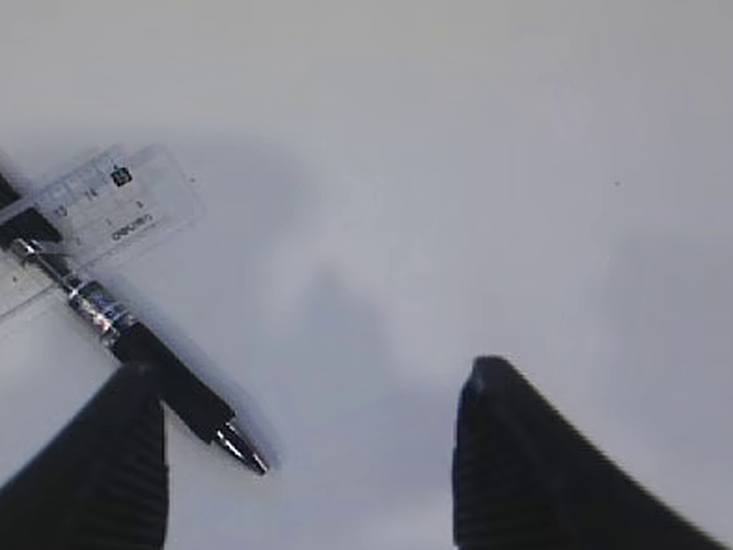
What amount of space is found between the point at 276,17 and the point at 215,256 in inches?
3.31

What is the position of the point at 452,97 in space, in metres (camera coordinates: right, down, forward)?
(0.027, -0.056, 0.287)

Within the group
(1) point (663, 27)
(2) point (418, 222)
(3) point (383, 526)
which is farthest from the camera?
(1) point (663, 27)

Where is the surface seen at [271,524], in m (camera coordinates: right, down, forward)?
(-0.025, 0.066, 0.248)

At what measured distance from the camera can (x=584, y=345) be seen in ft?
0.870

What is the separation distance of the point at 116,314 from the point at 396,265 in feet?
0.265

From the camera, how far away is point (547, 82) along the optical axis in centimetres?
29.0

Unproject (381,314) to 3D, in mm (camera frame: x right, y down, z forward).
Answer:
(4, 11, 265)

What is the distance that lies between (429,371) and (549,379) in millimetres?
33

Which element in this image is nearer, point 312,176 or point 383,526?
point 383,526

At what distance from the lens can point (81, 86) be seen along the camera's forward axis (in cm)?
28.1

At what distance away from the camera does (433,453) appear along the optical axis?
0.836 feet

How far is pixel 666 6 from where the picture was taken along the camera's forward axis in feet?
0.984

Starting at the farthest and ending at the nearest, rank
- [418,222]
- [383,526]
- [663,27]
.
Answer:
[663,27], [418,222], [383,526]

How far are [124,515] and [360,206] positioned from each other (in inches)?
7.31

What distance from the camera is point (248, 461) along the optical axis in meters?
0.245

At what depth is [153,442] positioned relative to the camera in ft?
0.355

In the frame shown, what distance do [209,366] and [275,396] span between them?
20 mm

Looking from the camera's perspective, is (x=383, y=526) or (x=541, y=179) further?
(x=541, y=179)

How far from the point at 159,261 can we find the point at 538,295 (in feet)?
0.362

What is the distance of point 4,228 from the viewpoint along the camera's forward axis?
0.841 feet

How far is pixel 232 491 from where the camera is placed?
249mm

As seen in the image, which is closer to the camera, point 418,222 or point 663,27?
point 418,222
